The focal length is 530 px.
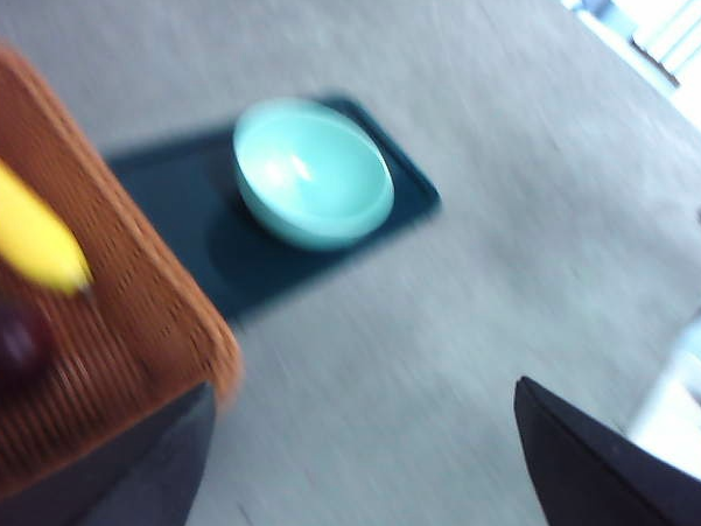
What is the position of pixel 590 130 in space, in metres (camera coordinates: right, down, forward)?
(0.323, -0.179, 0.708)

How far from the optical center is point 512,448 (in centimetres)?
39.6

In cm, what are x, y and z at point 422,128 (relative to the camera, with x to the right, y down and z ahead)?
(7.8, -14.4, 56.9)

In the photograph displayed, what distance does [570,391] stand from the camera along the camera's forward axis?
0.448 metres

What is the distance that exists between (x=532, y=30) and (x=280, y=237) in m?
0.608

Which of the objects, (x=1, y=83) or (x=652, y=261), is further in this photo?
(x=652, y=261)

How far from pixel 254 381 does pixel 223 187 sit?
0.534 ft

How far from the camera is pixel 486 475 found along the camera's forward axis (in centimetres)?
37.6

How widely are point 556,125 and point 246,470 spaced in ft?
1.882

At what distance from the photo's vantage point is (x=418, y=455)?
36.4 centimetres

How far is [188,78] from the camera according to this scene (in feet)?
1.573

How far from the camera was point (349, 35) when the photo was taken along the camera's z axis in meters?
0.612

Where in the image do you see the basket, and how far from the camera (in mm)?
(125, 337), 323 mm

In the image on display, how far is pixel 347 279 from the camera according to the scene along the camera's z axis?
0.425 meters

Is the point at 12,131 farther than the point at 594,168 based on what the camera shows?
No

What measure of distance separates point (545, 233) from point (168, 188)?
1.218 feet

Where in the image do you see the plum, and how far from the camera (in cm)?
(12, 342), 24.9 cm

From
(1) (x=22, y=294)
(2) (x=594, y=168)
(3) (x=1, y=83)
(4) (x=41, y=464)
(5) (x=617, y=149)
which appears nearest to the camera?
(4) (x=41, y=464)

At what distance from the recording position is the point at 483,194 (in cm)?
54.8
